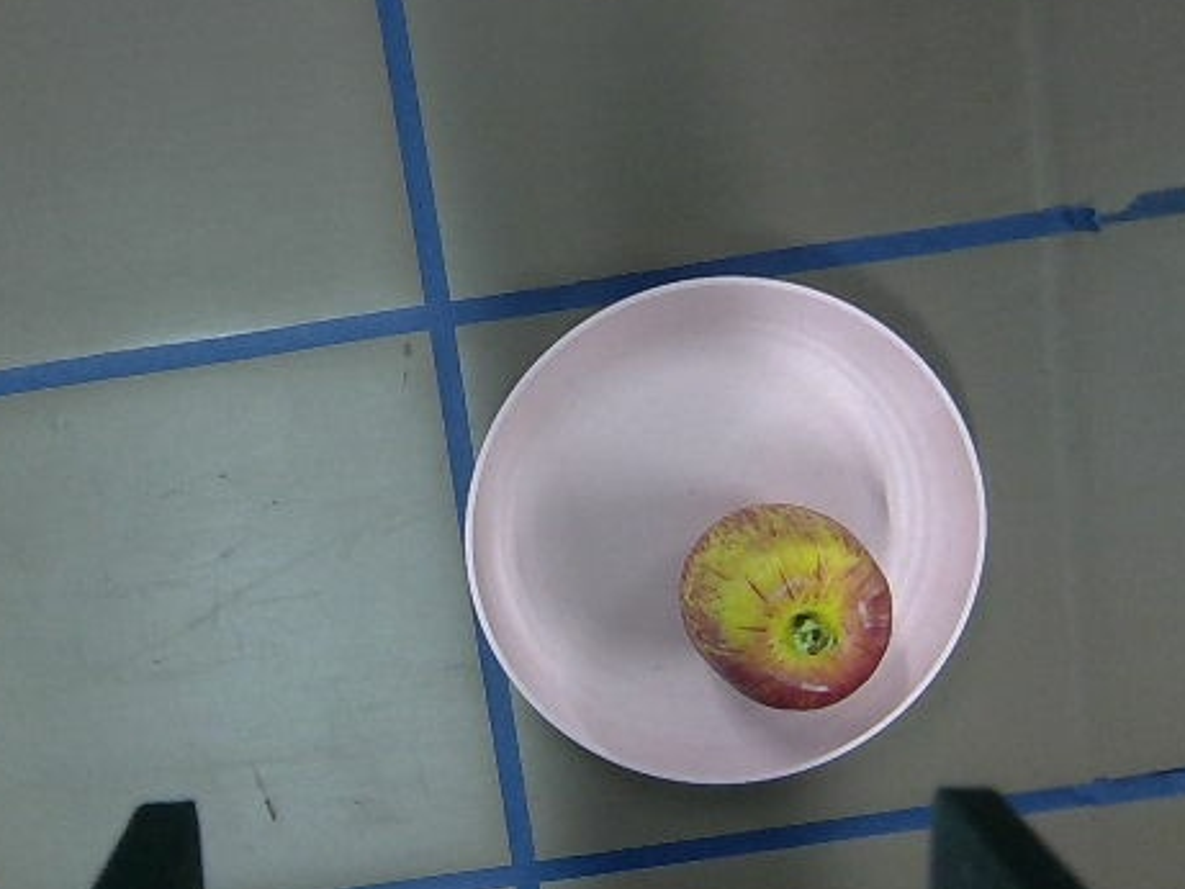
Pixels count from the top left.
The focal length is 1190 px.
The estimated width of the apple at [785, 605] is 7.4 centimeters.
The distance from the camera to the apple at [785, 605] comes out to 41.2 centimeters.
